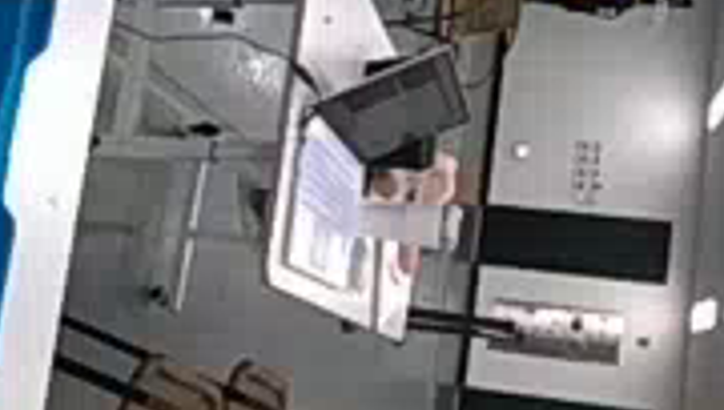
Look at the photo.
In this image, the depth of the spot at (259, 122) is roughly 3.2 meters.
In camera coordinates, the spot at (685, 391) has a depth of 8.4 meters.
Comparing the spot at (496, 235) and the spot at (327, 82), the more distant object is the spot at (496, 235).
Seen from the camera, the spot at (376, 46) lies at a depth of 1.8 meters.
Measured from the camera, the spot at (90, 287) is 2.1 meters away.
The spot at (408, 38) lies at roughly 5.4 meters from the camera.
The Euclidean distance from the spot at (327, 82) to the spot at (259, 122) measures 1.8 meters.
